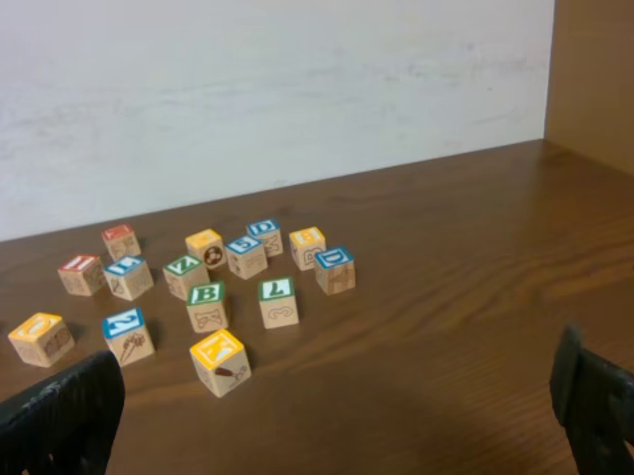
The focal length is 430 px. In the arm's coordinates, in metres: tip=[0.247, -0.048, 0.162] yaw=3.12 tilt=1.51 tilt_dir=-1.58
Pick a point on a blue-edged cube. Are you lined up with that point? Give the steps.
Blue-edged cube: pixel (130, 345)
Going straight down, the gripper lands: below the image
Error right in the image ≈ -0.178 m
Error up in the image ≈ 0.188 m
Image right, in the arm's axes = (cos(yaw), sin(yaw)) = (cos(3.12), sin(3.12)) = (-1.000, 0.022)
Image up, in the arm's axes = (-sin(yaw), cos(yaw)) = (-0.022, -1.000)
Move = error right × image right + error up × image up = -0.178 × (-1.000, 0.022) + 0.188 × (-0.022, -1.000) = (0.174, -0.192) m
Goal = tip + move = (0.247, -0.048) + (0.174, -0.192) = (0.421, -0.240) m
Distance to move = √(0.174² + (-0.192)²) = 0.259 m
Lined up (within 0.02 m)? 0.259 ≥ 0.02, so no
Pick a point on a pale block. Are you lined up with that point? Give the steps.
Pale block: pixel (218, 354)
Going straight down, the gripper lands: below the image
Error right in the image ≈ -0.097 m
Error up in the image ≈ 0.160 m
Image right, in the arm's axes = (cos(yaw), sin(yaw)) = (cos(3.12), sin(3.12)) = (-1.000, 0.022)
Image up, in the arm's axes = (-sin(yaw), cos(yaw)) = (-0.022, -1.000)
Move = error right × image right + error up × image up = -0.097 × (-1.000, 0.022) + 0.160 × (-0.022, -1.000) = (0.093, -0.162) m
Goal = tip + move = (0.247, -0.048) + (0.093, -0.162) = (0.340, -0.210) m
Distance to move = √(0.093² + (-0.162)²) = 0.187 m
Lined up (within 0.02 m)? 0.187 ≥ 0.02, so no
